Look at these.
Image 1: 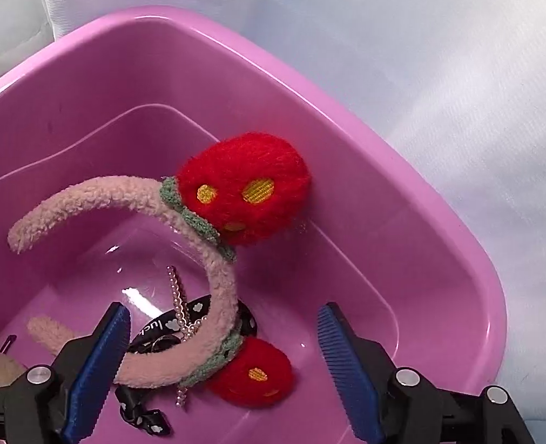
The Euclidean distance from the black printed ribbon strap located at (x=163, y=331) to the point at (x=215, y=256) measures 112 millimetres.
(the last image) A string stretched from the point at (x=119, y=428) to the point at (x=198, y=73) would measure 259 millimetres.
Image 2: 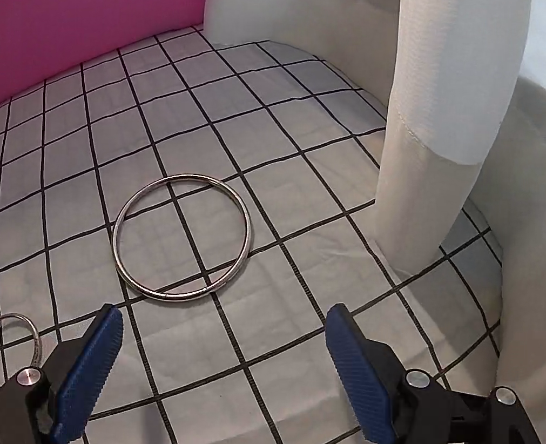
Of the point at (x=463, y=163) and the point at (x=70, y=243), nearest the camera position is the point at (x=463, y=163).
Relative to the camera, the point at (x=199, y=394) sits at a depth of 121 millimetres.
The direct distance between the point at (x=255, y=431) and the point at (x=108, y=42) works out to 323 millimetres.
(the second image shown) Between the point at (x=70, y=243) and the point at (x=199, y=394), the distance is 105 millimetres.
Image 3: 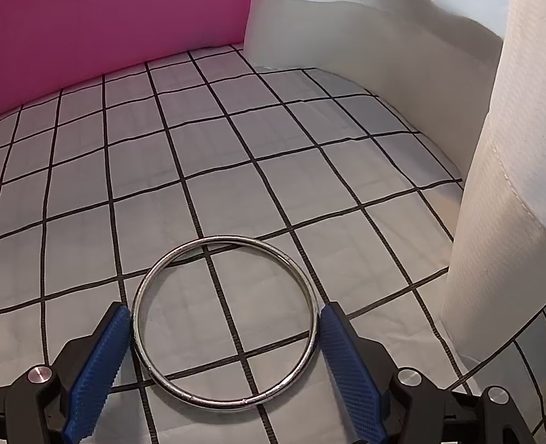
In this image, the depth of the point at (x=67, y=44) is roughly 196 millimetres.
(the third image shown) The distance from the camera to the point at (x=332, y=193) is 165 millimetres.
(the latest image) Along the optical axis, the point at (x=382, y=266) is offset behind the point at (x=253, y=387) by 33 millimetres.
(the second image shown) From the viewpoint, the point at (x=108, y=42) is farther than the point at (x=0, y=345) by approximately 132 millimetres.
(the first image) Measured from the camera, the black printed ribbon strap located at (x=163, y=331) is 240 millimetres away.
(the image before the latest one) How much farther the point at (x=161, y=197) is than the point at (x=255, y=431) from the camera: 59 millimetres.
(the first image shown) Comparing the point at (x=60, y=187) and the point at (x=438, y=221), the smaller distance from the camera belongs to the point at (x=438, y=221).
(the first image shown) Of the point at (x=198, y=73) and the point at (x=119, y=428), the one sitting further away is the point at (x=119, y=428).
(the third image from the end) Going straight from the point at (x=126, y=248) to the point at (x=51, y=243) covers 68 millimetres.
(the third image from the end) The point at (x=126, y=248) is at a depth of 263 millimetres.
